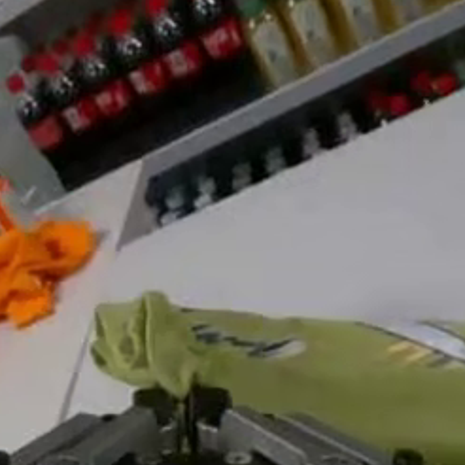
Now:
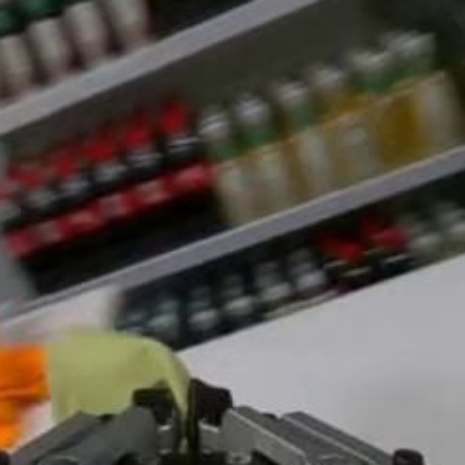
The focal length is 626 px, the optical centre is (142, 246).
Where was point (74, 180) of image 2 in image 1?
[95, 61]
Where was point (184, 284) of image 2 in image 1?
[223, 162]
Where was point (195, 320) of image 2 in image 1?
hidden
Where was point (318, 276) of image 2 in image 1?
hidden
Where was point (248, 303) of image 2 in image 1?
hidden
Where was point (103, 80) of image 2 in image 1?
out of view
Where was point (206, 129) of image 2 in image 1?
out of view
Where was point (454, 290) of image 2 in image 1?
out of view
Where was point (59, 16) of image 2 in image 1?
out of view
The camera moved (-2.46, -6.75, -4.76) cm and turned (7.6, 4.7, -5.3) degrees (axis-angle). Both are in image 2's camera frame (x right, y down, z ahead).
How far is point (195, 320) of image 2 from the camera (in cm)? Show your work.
Match in image 1: hidden, so can't triangulate
Estimated depth ≈ 124.4 cm
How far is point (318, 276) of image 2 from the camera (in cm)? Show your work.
Match in image 1: hidden, so can't triangulate
Estimated depth ≈ 119.4 cm
